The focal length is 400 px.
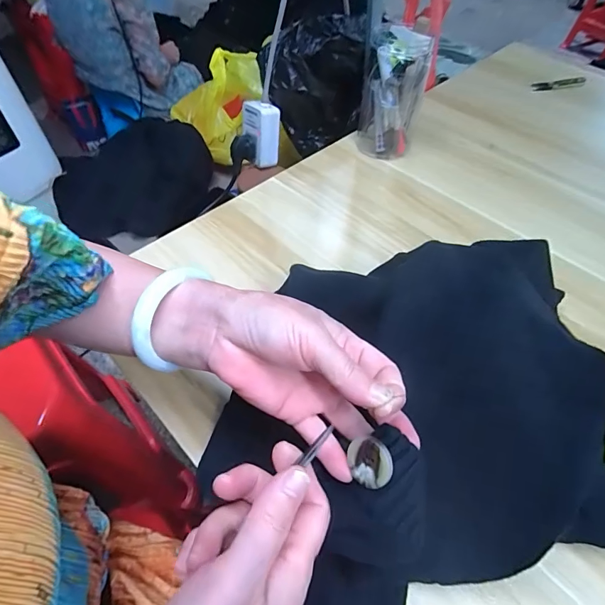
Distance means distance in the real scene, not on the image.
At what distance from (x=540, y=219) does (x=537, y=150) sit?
169 millimetres

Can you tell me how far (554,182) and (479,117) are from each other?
18.1 cm

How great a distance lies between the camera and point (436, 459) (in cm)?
25.0

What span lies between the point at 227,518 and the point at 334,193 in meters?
0.444

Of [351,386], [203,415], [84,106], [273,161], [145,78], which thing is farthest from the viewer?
[84,106]

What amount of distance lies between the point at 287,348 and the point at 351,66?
55.5 cm

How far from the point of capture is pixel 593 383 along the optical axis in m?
0.283

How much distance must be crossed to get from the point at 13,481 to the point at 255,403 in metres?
0.124

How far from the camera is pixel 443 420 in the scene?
0.255 meters

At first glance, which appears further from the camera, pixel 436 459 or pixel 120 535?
pixel 120 535

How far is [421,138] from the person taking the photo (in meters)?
0.628

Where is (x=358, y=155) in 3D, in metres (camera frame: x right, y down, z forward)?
(0.086, -0.224, 0.610)

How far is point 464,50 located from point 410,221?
2.388 metres

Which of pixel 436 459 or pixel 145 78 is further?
pixel 145 78

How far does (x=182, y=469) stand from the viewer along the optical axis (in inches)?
38.23

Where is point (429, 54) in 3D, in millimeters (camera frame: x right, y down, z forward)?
(165, -321, 518)

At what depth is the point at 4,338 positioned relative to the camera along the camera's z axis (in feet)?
0.819

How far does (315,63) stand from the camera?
0.589m

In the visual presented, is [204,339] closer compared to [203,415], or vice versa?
[204,339]

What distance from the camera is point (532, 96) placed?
72.1 centimetres

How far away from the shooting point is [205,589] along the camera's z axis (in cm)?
15.5

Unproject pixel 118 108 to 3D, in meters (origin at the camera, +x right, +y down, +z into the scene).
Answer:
(-0.656, -0.694, 1.434)

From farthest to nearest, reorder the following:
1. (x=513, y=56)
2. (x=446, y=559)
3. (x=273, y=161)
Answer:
(x=513, y=56)
(x=273, y=161)
(x=446, y=559)
